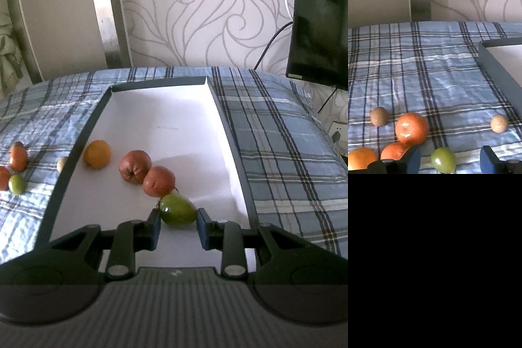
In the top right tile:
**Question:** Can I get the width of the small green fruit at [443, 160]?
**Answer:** 31 millimeters

